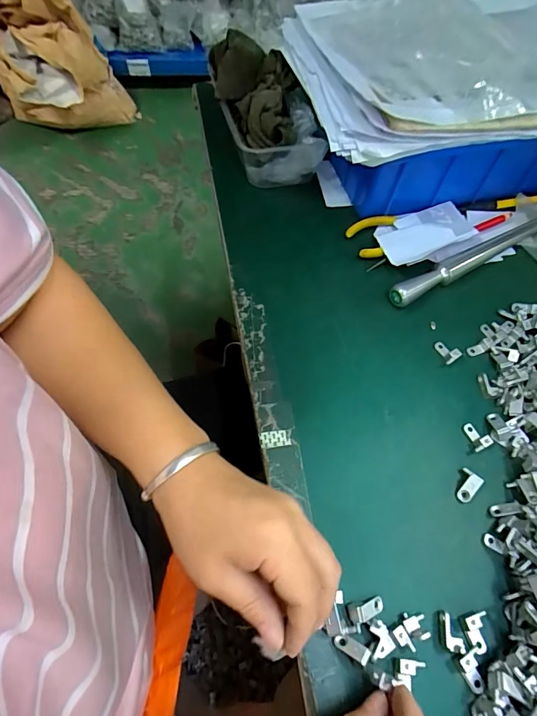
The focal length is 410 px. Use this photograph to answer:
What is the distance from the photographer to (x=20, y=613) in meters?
0.171

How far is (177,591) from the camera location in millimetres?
395

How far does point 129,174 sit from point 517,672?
1853mm

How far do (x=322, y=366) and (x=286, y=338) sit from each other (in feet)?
0.140

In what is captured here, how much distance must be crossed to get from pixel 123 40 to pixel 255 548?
2440 millimetres

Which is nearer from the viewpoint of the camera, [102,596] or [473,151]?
[102,596]

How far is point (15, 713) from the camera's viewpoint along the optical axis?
173 mm

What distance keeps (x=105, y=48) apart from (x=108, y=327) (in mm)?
2297

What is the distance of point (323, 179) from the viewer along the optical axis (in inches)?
18.50

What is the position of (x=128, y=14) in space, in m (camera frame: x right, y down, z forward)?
(-0.635, -1.566, 1.933)

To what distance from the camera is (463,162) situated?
39.7cm

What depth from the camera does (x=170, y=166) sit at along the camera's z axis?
172.5 cm

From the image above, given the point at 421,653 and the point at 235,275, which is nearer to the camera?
the point at 421,653

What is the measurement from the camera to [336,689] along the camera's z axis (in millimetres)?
253

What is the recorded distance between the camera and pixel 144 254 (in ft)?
4.550

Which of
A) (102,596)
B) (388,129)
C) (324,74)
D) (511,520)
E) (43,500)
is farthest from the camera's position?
(324,74)

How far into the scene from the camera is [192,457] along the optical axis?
9.73 inches

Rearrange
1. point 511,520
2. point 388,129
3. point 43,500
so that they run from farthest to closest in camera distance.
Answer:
point 388,129 → point 511,520 → point 43,500

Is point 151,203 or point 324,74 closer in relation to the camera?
point 324,74

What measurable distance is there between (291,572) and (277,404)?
5.90 inches

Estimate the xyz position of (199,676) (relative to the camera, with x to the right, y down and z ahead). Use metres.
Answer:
(-0.112, 0.520, 0.658)

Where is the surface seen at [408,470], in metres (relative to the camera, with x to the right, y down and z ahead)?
(0.113, 0.092, 0.328)

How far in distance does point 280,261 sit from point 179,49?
1.937m
